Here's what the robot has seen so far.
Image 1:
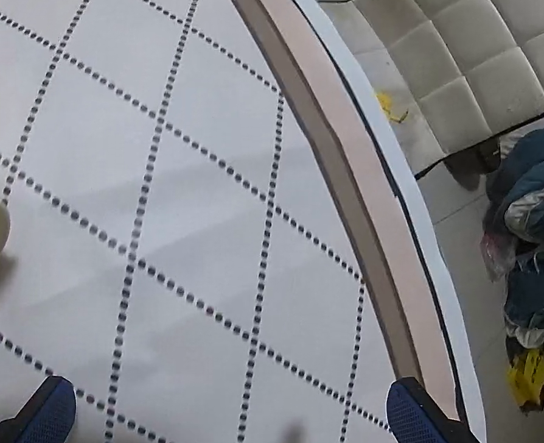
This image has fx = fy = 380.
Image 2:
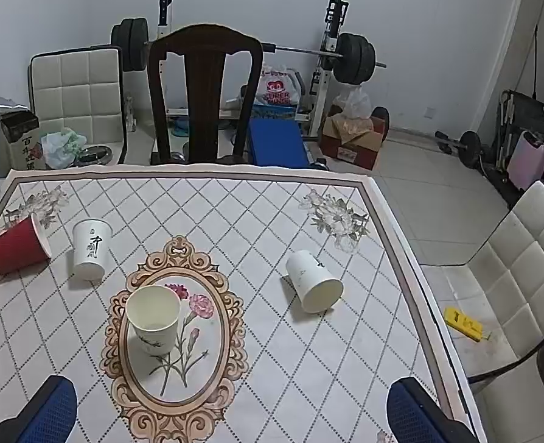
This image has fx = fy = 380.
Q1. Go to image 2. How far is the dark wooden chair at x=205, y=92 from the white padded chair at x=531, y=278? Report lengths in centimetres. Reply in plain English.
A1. The Euclidean distance from the dark wooden chair at x=205, y=92 to the white padded chair at x=531, y=278 measures 125.6 centimetres.

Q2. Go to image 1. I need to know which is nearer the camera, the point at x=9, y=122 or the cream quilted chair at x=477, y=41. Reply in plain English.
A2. Looking at the point at x=9, y=122 and the cream quilted chair at x=477, y=41, what sits nearer the lens is the point at x=9, y=122.

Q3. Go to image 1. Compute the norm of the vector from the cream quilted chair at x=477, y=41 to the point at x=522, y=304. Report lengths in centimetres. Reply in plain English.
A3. The actual distance between the cream quilted chair at x=477, y=41 and the point at x=522, y=304 is close to 125.4 centimetres.

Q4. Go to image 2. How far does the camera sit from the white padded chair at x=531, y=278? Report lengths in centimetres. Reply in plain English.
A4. The white padded chair at x=531, y=278 is at a depth of 92.1 centimetres.

